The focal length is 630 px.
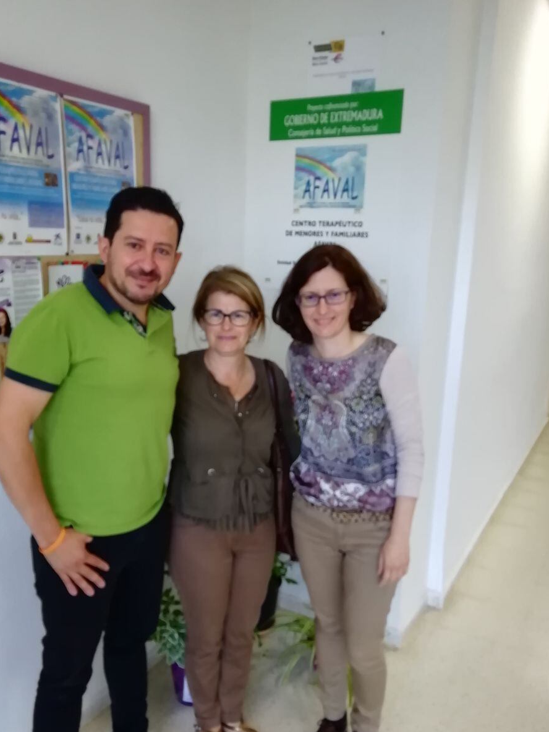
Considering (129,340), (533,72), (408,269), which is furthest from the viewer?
(533,72)

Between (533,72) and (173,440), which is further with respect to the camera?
(533,72)

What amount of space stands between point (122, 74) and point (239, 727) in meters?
1.97

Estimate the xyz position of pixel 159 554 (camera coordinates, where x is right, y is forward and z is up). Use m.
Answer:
(-0.30, 1.59, -0.48)

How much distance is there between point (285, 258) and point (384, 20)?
85cm

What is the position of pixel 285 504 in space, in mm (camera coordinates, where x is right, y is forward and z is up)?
(32, 1747, -386)

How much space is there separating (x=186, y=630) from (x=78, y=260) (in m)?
1.09

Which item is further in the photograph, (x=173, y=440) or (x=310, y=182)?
(x=310, y=182)

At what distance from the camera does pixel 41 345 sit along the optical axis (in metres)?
1.22

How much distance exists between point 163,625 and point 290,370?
91 centimetres

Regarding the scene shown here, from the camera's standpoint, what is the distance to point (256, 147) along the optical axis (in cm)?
244

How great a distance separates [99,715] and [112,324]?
1421mm

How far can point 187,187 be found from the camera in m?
2.15

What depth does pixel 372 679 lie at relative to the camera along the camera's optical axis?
175cm

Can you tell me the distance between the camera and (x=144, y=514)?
149cm

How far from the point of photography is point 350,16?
220cm

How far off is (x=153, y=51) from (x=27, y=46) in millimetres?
504

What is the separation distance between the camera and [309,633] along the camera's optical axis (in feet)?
7.66

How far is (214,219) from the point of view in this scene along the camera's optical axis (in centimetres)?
232

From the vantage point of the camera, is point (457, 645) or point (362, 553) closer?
point (362, 553)

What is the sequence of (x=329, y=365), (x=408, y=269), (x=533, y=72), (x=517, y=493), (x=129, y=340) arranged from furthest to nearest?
(x=517, y=493) → (x=533, y=72) → (x=408, y=269) → (x=329, y=365) → (x=129, y=340)

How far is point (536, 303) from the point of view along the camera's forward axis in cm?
408

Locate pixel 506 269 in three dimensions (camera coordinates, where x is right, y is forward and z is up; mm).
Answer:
(1103, 3048, 456)
